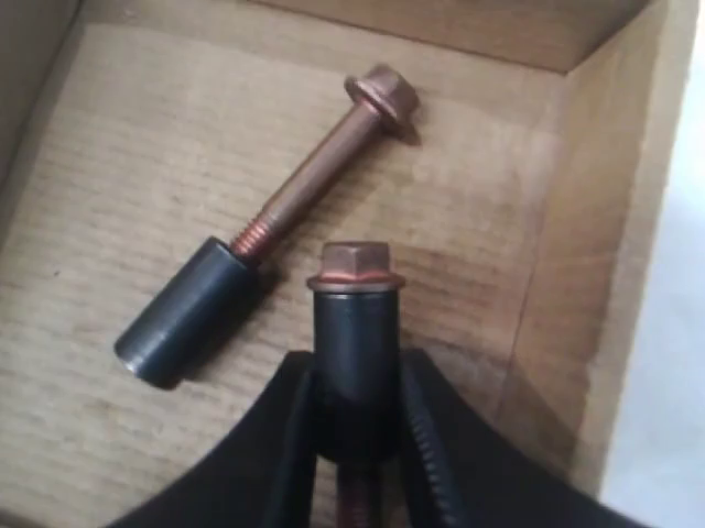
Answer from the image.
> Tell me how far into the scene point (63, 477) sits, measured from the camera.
14.1 cm
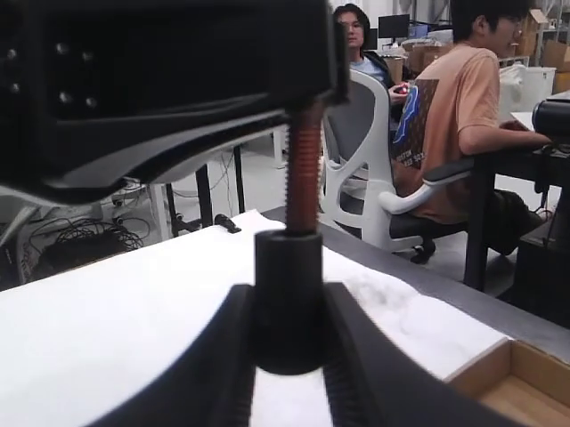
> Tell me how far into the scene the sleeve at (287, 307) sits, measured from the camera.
10.6 cm
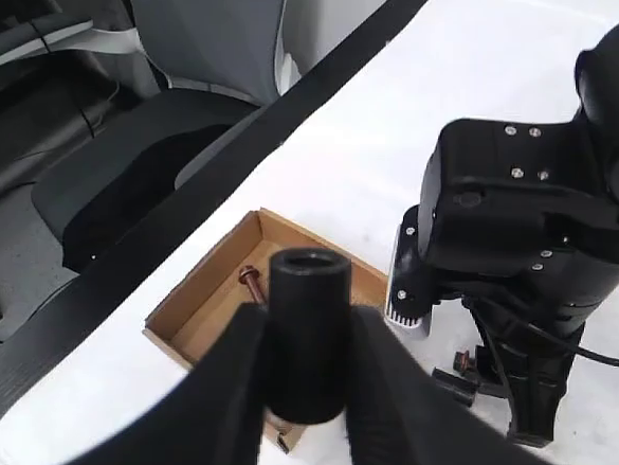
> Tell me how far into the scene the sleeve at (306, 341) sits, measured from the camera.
10.5 cm
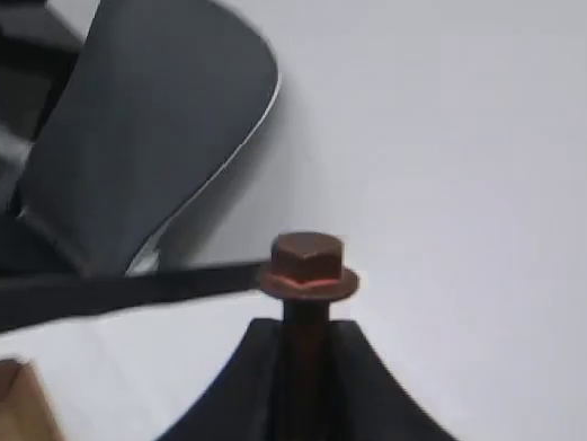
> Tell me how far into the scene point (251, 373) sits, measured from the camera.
9.1 cm
